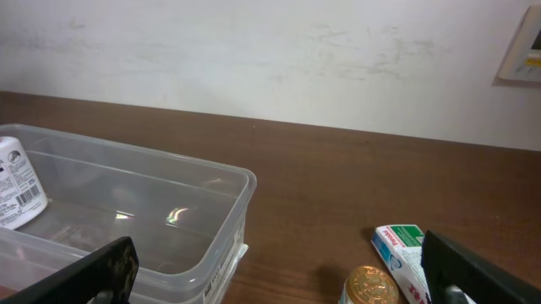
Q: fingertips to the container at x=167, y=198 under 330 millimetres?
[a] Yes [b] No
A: [a]
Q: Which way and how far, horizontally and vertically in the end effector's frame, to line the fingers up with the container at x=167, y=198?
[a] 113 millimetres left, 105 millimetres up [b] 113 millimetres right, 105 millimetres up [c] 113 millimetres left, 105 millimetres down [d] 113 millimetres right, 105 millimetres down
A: [c]
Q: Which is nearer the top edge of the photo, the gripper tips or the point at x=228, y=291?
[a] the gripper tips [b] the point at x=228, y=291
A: [a]
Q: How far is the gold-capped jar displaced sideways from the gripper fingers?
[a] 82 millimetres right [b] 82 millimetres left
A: [a]
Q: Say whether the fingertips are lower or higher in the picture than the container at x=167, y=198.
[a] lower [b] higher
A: [a]
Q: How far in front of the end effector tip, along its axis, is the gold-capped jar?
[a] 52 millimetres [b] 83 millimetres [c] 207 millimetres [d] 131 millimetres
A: [b]
